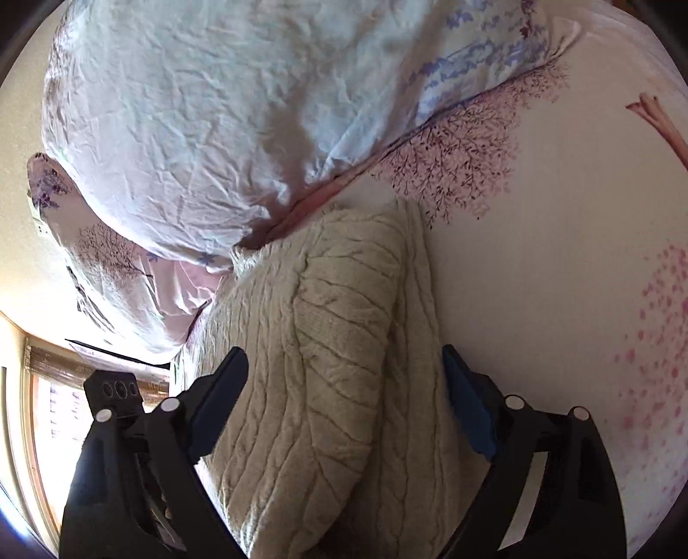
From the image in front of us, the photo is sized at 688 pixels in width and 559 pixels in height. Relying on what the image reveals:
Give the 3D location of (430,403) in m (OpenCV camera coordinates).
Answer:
(0.037, 0.052, 0.100)

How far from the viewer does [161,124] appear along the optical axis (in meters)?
0.103

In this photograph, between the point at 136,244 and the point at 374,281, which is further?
the point at 136,244

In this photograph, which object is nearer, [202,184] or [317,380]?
[317,380]

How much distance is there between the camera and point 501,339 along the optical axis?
0.099m

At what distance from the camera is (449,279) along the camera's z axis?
12.7 cm

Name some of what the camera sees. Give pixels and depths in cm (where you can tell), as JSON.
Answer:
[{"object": "window", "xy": [47, 426]}, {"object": "sweater", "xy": [340, 344], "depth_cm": 10.7}]

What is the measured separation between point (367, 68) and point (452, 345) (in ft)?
0.475

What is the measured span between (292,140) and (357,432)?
0.157 metres

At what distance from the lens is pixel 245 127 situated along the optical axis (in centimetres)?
11.9

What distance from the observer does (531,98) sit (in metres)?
0.101

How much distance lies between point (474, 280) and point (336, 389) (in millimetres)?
81

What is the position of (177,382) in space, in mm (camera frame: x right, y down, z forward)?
(-426, 257, 548)

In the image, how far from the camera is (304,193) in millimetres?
211

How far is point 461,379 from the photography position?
0.295 ft

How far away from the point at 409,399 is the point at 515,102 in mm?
181

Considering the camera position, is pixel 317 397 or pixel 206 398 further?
pixel 317 397

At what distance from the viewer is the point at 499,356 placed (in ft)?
0.319
